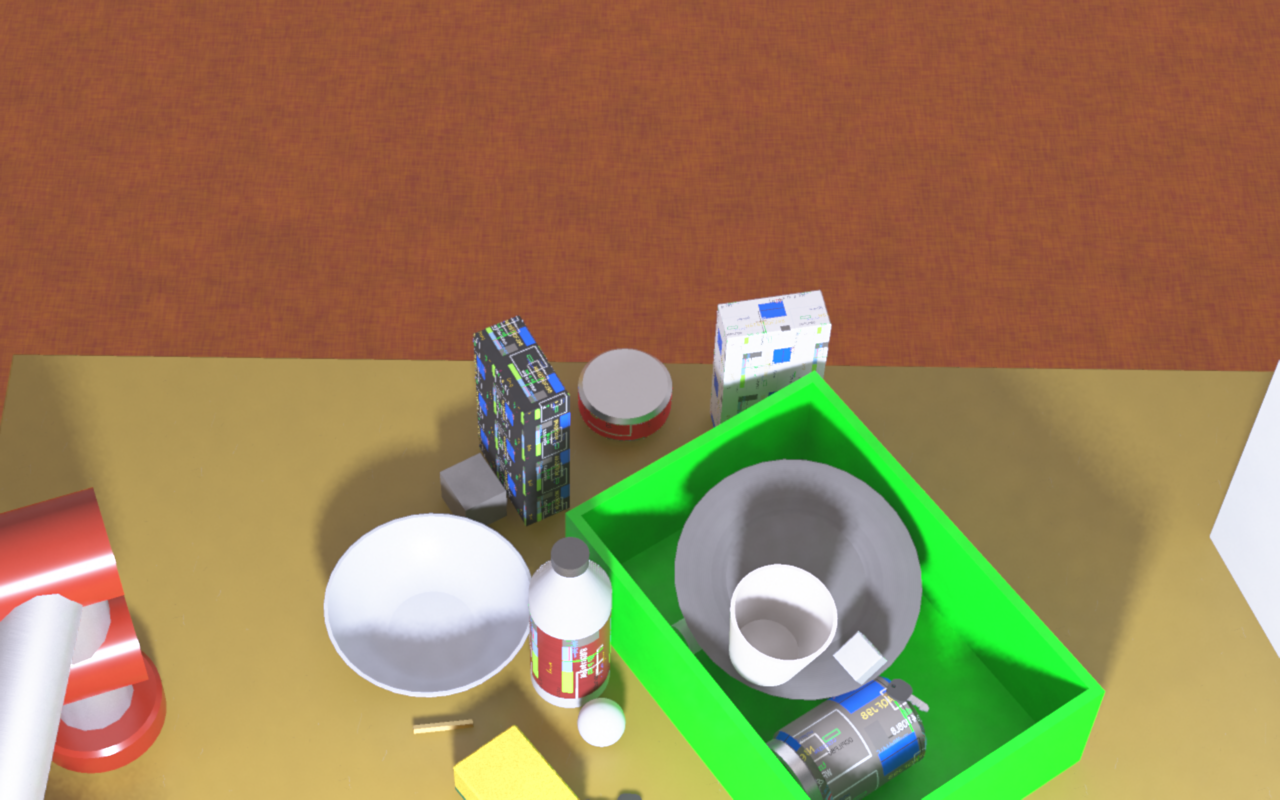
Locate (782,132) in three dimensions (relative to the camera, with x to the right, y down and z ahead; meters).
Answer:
(0.201, -0.378, 3.511)

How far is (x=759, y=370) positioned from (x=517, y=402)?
231 mm

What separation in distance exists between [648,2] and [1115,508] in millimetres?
1640

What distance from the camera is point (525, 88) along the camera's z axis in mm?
3548

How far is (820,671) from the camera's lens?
2025 mm

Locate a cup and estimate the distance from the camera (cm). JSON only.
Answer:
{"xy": [779, 623], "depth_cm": 203.5}

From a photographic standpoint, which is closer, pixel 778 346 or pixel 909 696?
pixel 909 696

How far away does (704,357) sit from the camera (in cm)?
328.1

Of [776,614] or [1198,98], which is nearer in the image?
[776,614]

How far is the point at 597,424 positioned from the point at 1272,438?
0.590 metres

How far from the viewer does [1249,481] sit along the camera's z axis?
2.096 metres

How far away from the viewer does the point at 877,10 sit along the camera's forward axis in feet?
11.983

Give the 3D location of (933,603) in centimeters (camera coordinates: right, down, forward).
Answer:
(25.4, 17.6, 214.7)

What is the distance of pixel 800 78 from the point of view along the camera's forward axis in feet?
11.716

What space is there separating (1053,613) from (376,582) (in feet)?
1.921

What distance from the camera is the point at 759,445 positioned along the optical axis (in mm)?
2166

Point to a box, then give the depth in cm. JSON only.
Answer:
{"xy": [523, 420], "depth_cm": 205.6}

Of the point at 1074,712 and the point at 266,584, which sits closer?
the point at 1074,712

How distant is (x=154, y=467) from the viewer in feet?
7.278
